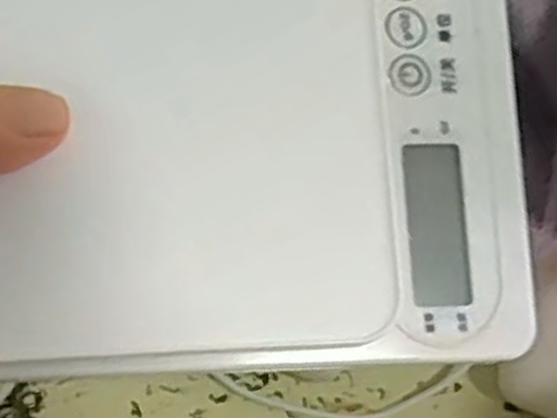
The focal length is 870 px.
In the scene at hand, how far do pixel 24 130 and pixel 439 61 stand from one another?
0.126m

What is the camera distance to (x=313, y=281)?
9.10 inches

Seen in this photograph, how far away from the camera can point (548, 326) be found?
329 millimetres

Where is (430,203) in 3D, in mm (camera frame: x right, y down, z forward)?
(44, -1, 257)

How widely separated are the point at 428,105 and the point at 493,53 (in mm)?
27

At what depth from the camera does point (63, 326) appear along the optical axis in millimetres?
215

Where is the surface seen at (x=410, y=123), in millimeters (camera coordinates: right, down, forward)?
(38, -25, 259)

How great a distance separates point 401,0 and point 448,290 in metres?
0.088

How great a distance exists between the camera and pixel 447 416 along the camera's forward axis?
0.326 meters

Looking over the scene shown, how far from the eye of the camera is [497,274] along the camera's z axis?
0.256 m

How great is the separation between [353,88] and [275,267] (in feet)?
0.176

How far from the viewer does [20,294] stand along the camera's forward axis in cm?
21.3

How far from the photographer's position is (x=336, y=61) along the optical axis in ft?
0.790

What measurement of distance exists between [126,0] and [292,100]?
0.052m

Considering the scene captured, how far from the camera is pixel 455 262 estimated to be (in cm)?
25.4

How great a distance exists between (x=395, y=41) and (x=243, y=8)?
0.052 meters

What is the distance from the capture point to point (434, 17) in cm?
26.8

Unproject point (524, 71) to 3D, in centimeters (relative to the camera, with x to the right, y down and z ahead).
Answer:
(8.1, -4.5, 29.7)
